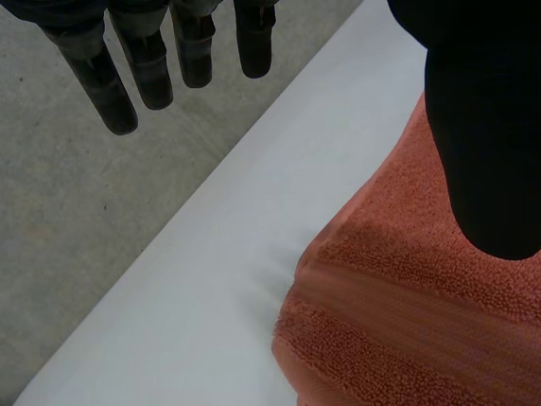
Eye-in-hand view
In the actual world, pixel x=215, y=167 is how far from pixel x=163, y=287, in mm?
about 301 mm

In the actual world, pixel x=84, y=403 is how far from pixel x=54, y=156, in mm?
about 382 mm

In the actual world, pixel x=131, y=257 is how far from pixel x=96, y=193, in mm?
about 129 mm

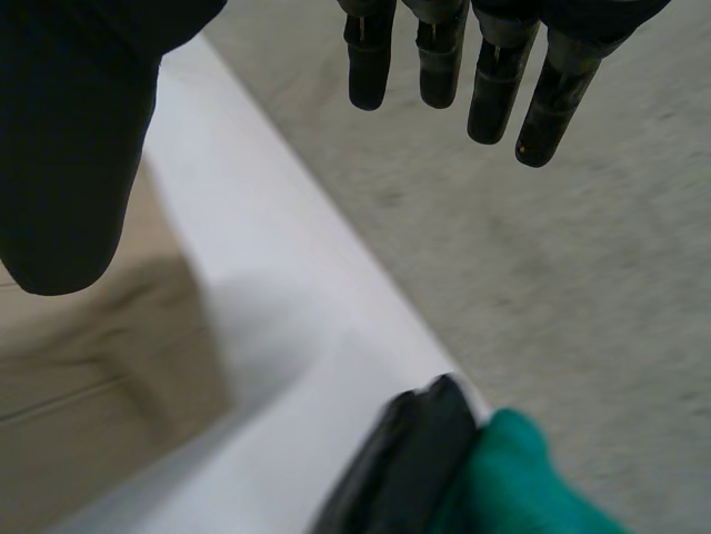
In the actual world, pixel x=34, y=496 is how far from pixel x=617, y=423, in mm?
about 599 mm

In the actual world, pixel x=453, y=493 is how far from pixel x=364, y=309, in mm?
about 258 mm

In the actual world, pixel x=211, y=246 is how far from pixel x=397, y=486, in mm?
about 220 mm

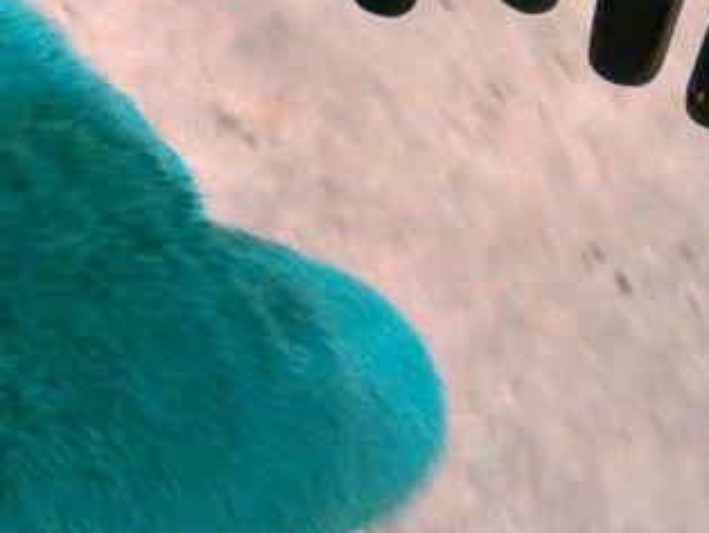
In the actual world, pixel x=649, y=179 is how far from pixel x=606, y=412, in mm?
about 137 mm

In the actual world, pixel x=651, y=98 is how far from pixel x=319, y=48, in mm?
about 193 mm

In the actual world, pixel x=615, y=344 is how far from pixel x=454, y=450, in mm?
about 113 mm

